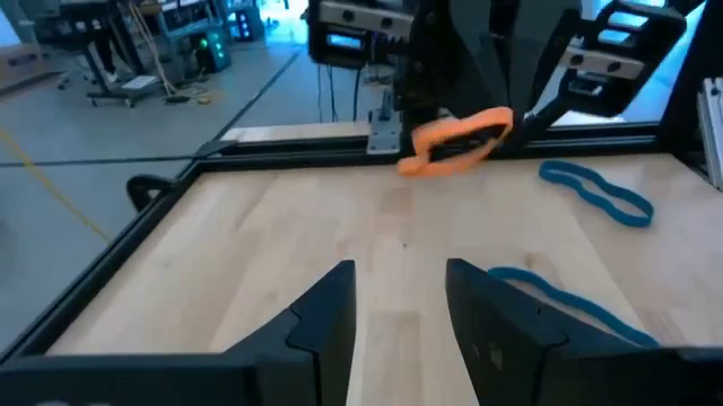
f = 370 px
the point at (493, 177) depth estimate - 512mm
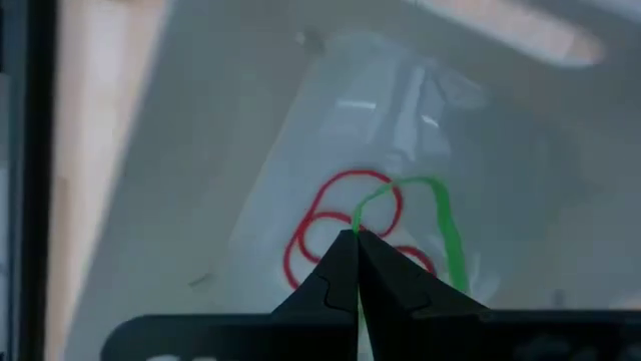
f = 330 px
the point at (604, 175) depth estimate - 119mm
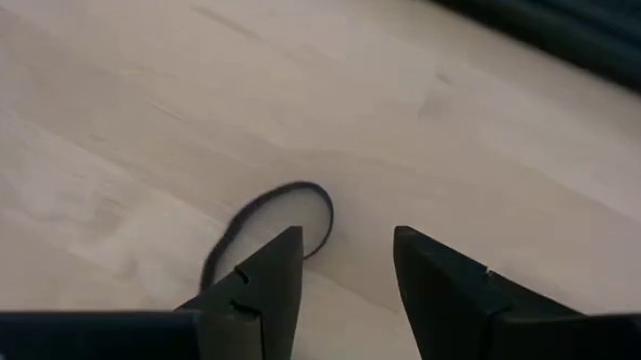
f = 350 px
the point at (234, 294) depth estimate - 63mm
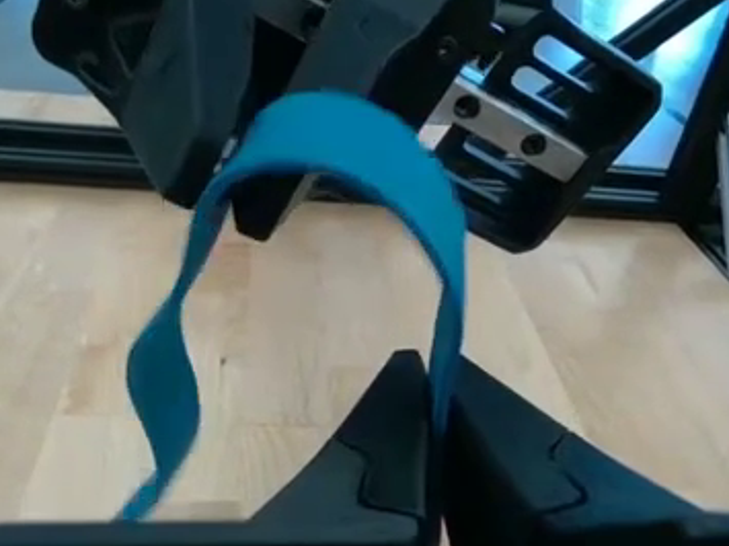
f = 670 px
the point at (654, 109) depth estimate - 161mm
